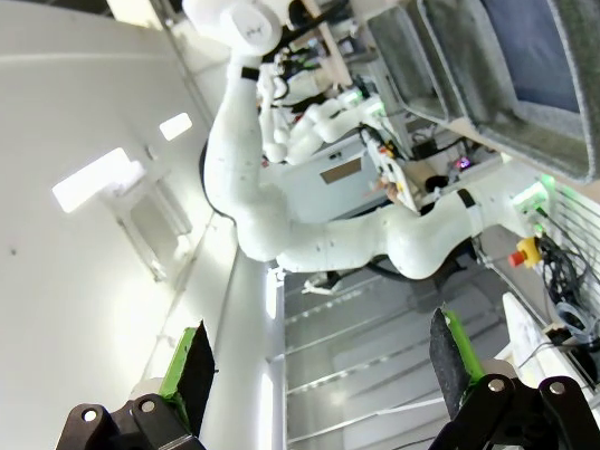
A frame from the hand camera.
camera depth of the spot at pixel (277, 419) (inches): 121.6
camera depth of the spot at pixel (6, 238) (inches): 62.0
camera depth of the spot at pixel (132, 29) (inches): 163.0
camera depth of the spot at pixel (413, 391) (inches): 123.7
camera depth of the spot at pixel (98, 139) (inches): 107.0
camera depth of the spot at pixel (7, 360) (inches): 51.5
